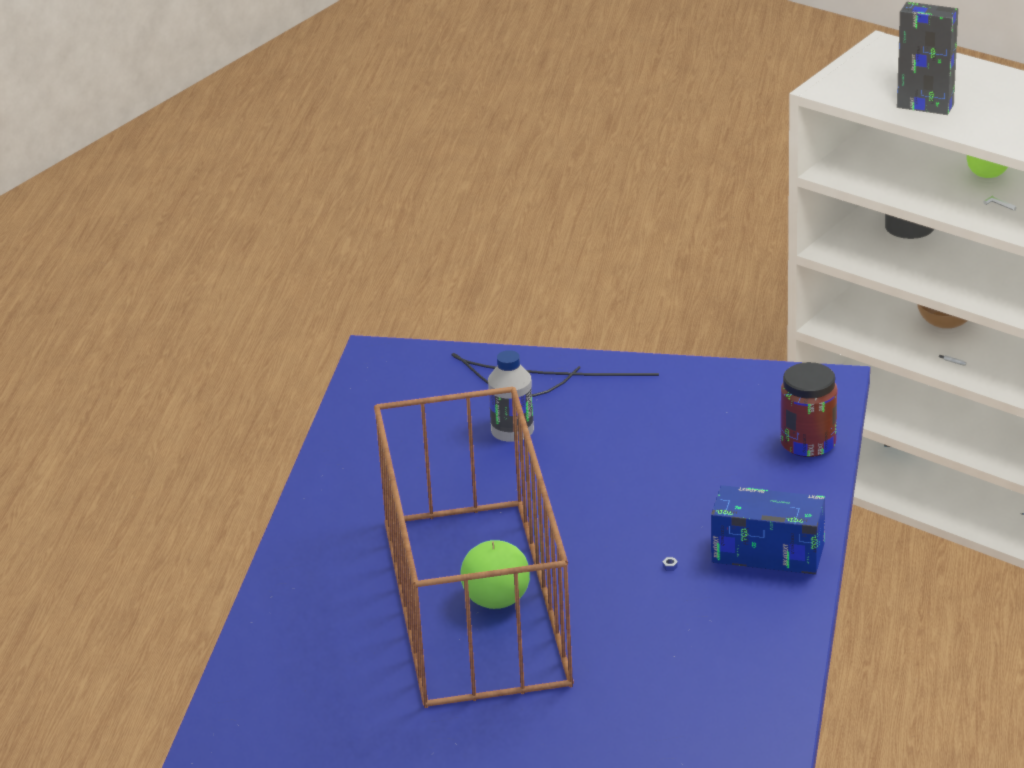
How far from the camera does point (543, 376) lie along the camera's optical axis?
373.7 centimetres

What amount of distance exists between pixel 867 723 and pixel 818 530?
129.3 centimetres

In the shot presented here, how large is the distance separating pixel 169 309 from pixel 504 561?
259.2 centimetres

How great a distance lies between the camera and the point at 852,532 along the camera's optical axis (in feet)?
16.312

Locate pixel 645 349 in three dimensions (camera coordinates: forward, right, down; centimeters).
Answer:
(551.8, 27.0, -7.0)

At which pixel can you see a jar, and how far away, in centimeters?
[808, 409], 349.9 centimeters

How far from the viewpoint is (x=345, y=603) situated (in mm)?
3337

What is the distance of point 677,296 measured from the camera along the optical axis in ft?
18.640

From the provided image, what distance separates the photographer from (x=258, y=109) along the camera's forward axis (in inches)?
254.94

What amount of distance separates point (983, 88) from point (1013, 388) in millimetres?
522

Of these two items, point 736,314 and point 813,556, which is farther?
point 736,314

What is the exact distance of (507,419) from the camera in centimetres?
359.1

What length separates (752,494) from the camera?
3359mm

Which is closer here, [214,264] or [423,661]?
[423,661]

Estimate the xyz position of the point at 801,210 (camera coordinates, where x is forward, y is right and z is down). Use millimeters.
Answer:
(4801, 509, -305)

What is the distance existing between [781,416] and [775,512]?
24.6 centimetres

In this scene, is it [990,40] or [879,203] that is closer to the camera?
[879,203]

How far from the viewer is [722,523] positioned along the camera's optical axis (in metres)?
3.331
